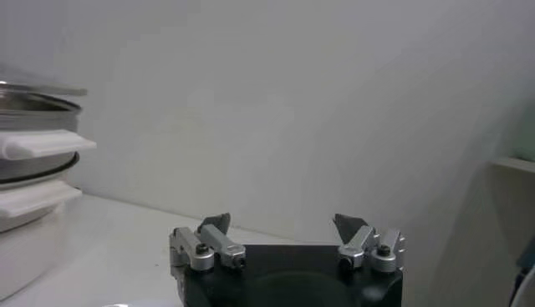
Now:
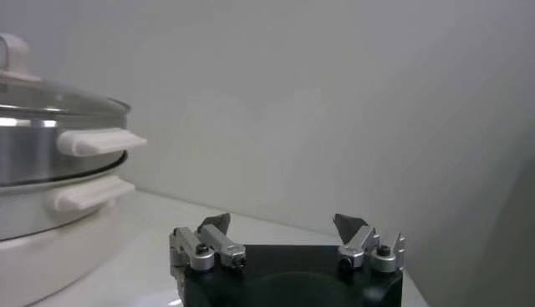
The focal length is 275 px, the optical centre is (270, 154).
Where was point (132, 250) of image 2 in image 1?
[83, 260]
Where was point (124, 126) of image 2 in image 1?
[75, 128]
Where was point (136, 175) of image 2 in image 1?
[96, 180]
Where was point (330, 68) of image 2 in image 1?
[295, 75]
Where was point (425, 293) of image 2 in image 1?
hidden
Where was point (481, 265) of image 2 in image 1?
[440, 268]
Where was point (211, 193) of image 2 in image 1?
[176, 198]
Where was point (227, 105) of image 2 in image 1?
[193, 109]
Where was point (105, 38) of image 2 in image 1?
[64, 37]
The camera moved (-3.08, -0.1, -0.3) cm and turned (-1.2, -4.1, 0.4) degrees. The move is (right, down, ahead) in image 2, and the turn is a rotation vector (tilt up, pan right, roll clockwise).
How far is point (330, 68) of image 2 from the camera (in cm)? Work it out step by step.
In image 1: (295, 75)
Lens distortion: small
Without the rotation = (295, 75) rotated by (1.2, 4.1, -0.4) degrees = (315, 68)
Shift in x = 315 − 330 = -15 px
Pixels from centre = 315 − 270 = 45 px
Depth = (focal length × move right − pixels from centre × move ahead) ÷ shift = (275 × (-3.08) − 45 × (-0.3)) ÷ (-15) = (-847 − (-13.5)) ÷ (-15) = -833.5 ÷ (-15) = 55.6 cm
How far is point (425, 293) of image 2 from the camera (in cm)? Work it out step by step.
In image 1: hidden, so can't triangulate
Estimated depth ≈ 61.4 cm
